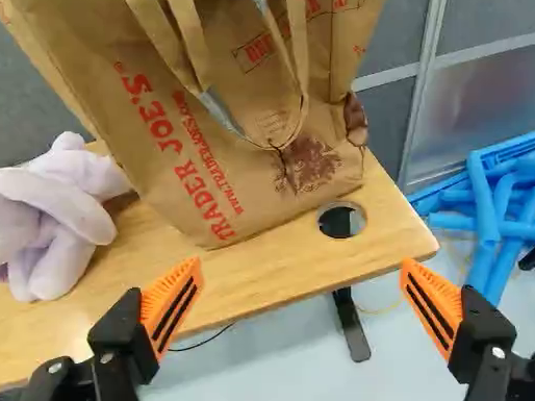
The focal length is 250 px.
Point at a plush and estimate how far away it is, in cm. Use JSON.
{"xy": [36, 221], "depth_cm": 33.4}
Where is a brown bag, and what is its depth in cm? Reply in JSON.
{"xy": [209, 78], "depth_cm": 25.3}
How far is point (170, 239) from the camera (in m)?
0.416
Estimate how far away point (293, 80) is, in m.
0.310
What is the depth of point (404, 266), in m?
0.178
